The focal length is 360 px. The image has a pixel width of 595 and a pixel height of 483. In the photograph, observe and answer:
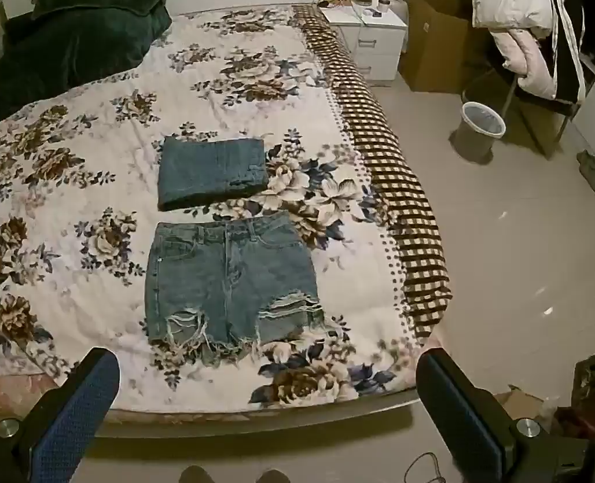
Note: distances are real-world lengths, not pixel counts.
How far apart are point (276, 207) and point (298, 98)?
48.7 cm

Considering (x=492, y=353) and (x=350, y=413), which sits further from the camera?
(x=492, y=353)

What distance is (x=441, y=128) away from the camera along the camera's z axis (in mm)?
1962

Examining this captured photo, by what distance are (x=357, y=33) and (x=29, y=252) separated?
1.886 metres

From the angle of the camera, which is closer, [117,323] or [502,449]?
[502,449]

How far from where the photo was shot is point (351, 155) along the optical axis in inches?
41.27

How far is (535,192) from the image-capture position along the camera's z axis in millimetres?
1764

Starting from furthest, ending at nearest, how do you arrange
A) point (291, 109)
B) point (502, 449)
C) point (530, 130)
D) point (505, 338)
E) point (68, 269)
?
point (530, 130) → point (505, 338) → point (291, 109) → point (68, 269) → point (502, 449)

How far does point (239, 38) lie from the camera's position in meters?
1.443

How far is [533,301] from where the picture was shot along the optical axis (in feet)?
4.604

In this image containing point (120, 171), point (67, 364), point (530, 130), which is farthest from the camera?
point (530, 130)

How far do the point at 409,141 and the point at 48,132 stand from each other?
178.1cm

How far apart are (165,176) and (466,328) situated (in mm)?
1267

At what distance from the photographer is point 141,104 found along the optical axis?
116.9 centimetres

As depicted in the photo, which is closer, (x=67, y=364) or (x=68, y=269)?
(x=67, y=364)

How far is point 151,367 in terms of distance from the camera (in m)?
0.736

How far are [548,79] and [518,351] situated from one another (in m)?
1.358

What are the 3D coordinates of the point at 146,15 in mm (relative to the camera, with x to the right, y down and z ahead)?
(-702, -1107, 1358)

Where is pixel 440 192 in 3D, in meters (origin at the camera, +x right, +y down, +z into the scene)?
(0.732, -0.249, 1.702)

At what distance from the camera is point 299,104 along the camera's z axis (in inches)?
46.06

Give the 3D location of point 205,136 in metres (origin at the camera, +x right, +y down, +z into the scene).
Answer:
(-0.288, -0.335, 1.075)

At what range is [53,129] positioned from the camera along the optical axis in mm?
1097

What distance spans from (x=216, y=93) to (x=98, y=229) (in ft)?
2.144
